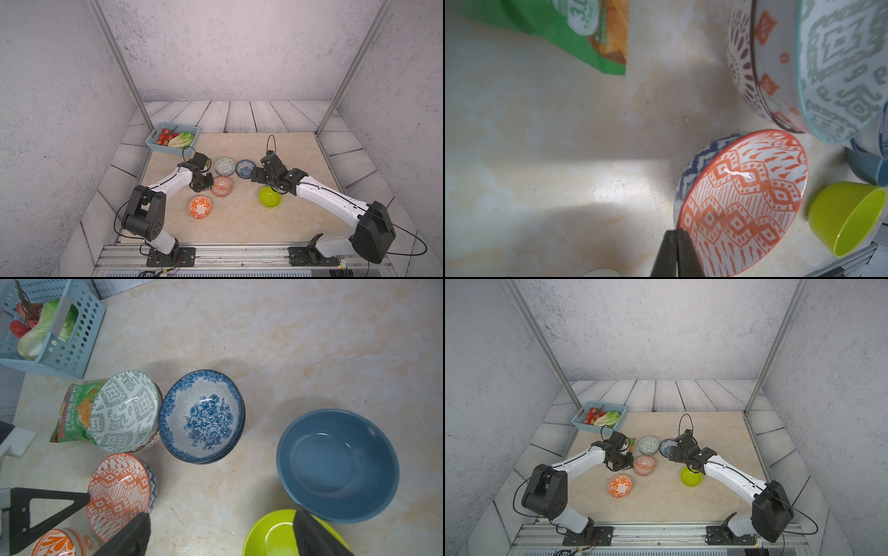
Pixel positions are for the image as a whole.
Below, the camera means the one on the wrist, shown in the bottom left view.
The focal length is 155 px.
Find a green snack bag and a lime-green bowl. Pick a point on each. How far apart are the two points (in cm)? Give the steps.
Green snack bag: pixel (72, 413), depth ≈ 30.0 cm
Lime-green bowl: pixel (275, 535), depth ≈ 19.9 cm
Offset across the image ≈ 38.7 cm
Depth offset = 30.0 − 19.9 = 10.1 cm
Distance = √(offset across the image² + depth offset²) = √(38.7² + 10.1²) = 40.0 cm
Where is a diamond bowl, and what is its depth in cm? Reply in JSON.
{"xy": [119, 495], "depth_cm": 24.4}
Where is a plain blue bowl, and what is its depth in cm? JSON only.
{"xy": [337, 464], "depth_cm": 19.9}
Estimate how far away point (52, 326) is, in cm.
30.3
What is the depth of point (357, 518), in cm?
15.8
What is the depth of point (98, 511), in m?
0.240
